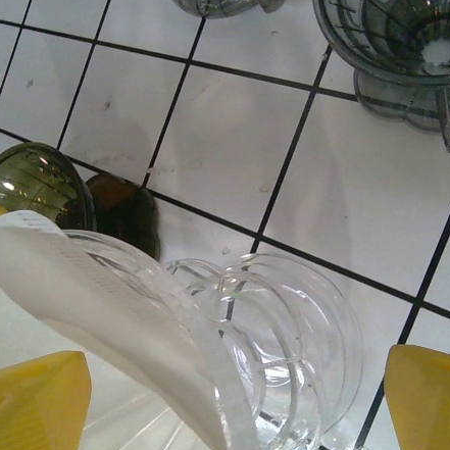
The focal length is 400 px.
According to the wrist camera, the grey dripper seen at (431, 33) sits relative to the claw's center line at seven centimetres up.
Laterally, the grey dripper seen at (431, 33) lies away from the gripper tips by eleven centimetres to the right.
